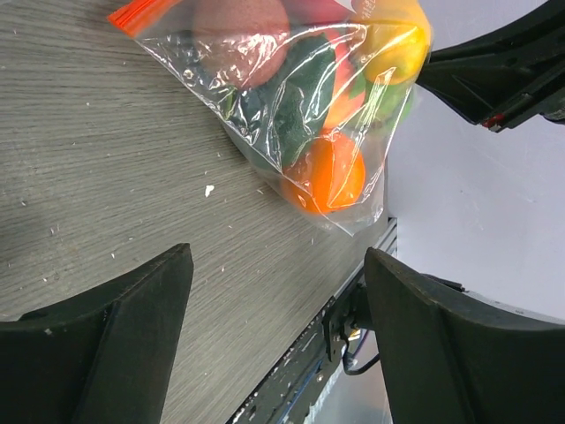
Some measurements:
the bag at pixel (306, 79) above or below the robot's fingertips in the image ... Above.
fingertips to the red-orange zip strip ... 136 millimeters.
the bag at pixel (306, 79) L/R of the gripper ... Right.
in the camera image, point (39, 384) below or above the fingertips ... Below.
